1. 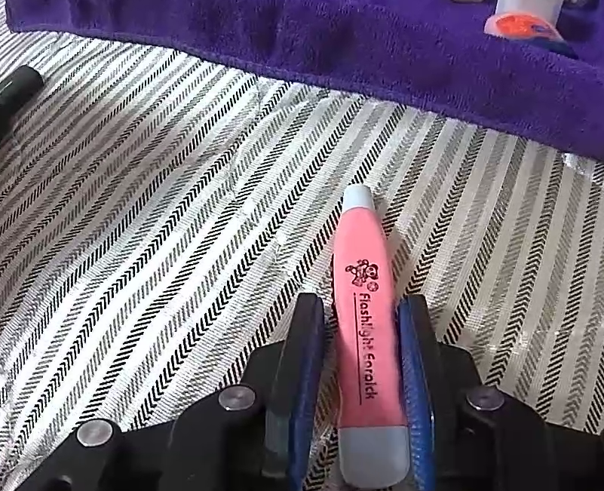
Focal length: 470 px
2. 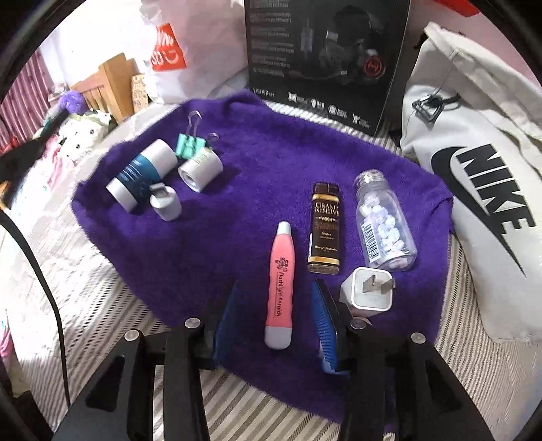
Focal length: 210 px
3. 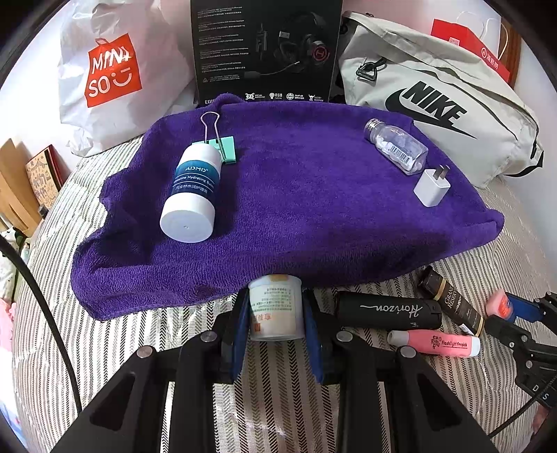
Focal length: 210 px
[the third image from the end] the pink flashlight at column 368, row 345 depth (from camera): 0.11 m
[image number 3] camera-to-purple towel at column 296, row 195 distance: 0.17 m
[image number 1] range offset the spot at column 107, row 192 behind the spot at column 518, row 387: 0.05 m
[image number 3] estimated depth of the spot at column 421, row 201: 0.17 m
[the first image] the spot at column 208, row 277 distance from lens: 0.14 m
